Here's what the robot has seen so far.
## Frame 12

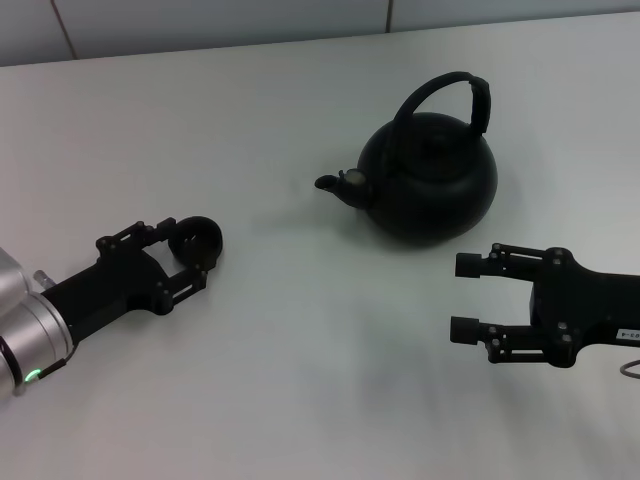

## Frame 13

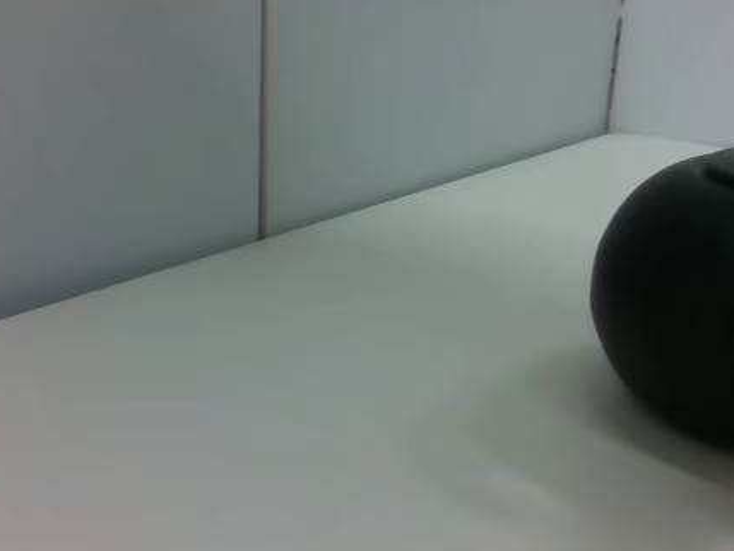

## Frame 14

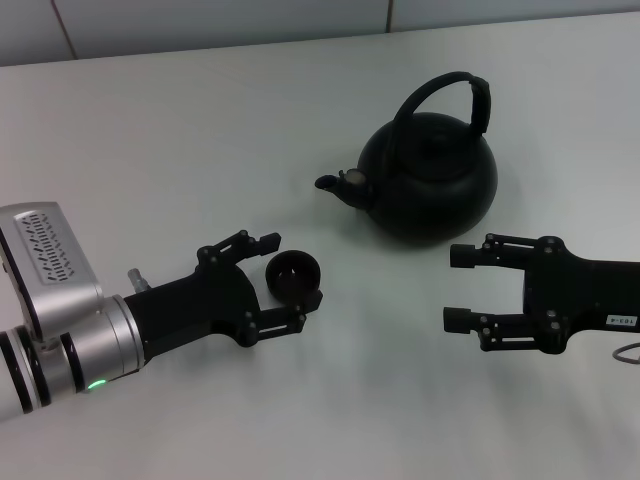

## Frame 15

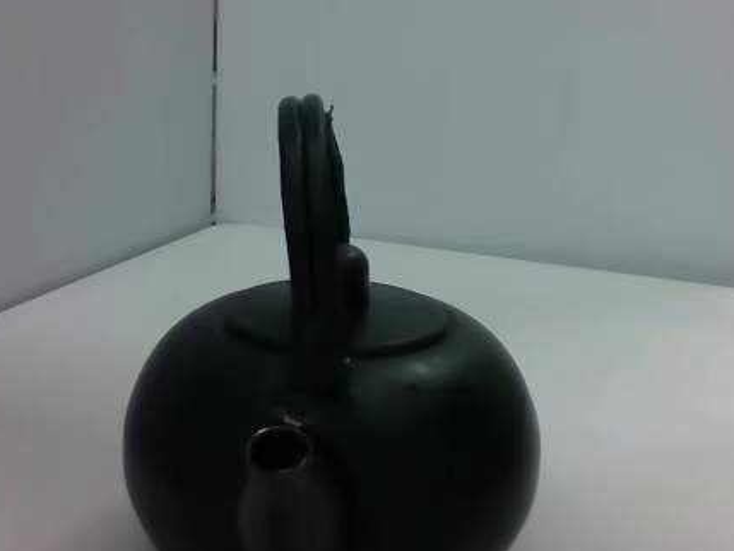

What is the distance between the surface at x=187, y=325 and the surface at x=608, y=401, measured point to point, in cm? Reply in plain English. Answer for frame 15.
As the crow flies, the surface at x=187, y=325 to the surface at x=608, y=401 is 24.8 cm.
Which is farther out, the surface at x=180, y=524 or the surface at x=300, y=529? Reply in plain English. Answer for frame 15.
Seen from the camera, of the surface at x=180, y=524 and the surface at x=300, y=529 the further one is the surface at x=180, y=524.
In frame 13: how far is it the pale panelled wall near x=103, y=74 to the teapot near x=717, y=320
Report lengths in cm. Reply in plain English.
The distance separating the pale panelled wall near x=103, y=74 and the teapot near x=717, y=320 is roughly 27.3 cm.
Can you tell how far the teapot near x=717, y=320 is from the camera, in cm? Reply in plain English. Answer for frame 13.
The camera depth at the teapot near x=717, y=320 is 32.4 cm.
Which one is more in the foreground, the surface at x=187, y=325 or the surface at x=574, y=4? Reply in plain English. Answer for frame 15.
Of the surface at x=187, y=325 and the surface at x=574, y=4, nearest the camera position is the surface at x=187, y=325.
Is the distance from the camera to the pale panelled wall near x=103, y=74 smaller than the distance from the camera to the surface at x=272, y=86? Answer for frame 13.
yes
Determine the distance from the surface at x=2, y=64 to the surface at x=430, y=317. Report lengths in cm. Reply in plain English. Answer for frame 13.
The Euclidean distance from the surface at x=2, y=64 to the surface at x=430, y=317 measures 20.8 cm.
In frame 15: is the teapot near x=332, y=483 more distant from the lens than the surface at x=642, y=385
no
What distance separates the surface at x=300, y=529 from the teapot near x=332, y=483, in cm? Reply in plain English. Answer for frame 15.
A string stretched from the surface at x=300, y=529 to the teapot near x=332, y=483 would measure 1.8 cm.
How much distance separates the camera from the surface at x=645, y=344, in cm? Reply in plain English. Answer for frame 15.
The estimated depth of the surface at x=645, y=344 from the camera is 59.3 cm.
